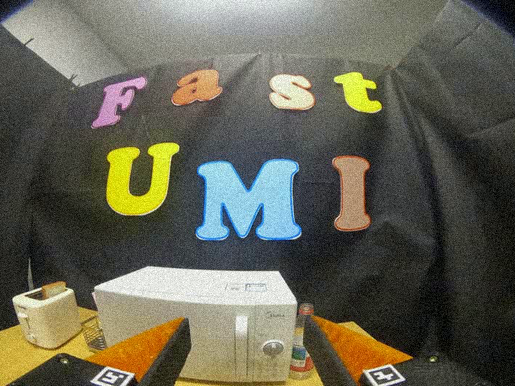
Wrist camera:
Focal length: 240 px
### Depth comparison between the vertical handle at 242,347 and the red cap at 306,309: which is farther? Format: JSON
{"value": "red cap"}

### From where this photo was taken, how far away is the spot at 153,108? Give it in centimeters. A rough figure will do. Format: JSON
{"value_cm": 93}

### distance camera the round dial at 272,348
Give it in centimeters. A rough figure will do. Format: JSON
{"value_cm": 33}

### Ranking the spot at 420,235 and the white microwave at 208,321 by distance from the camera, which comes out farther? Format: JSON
{"value": "spot at 420,235"}

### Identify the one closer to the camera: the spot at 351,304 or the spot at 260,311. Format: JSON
{"value": "spot at 260,311"}

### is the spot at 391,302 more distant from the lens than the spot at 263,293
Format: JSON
{"value": true}

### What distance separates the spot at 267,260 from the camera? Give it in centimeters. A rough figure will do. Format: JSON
{"value_cm": 73}

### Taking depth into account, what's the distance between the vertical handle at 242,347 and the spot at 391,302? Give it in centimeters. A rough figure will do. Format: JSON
{"value_cm": 61}

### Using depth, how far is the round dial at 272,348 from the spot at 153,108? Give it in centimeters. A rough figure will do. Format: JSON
{"value_cm": 107}

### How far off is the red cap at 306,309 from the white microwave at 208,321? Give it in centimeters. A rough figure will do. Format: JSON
{"value_cm": 18}

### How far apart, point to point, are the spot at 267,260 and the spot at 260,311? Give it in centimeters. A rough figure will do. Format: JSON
{"value_cm": 39}

